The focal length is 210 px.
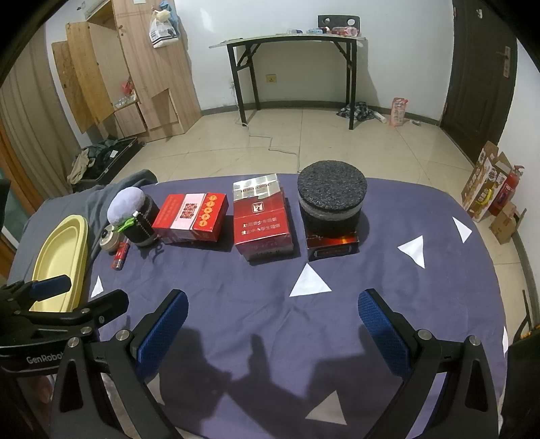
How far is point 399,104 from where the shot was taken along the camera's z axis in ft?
3.803

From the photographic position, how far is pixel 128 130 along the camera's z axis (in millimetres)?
1387

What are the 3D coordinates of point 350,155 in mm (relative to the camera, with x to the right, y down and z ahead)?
(449, -435, 1088)

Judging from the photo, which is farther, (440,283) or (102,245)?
(102,245)

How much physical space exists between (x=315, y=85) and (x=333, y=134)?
568mm

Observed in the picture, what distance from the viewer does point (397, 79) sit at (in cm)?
114.6

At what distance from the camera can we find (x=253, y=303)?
0.654 feet

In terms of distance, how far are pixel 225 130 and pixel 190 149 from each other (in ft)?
0.983

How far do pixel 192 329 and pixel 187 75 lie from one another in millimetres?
1908

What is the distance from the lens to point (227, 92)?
1504mm

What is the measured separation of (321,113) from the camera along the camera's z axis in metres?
1.440

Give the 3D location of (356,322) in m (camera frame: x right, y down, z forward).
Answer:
(0.080, 0.086, 0.172)

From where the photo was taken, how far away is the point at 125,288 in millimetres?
226

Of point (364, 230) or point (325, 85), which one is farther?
point (325, 85)

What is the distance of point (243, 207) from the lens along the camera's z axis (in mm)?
214

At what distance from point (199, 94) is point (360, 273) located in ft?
6.515

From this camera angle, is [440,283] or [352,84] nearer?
[440,283]

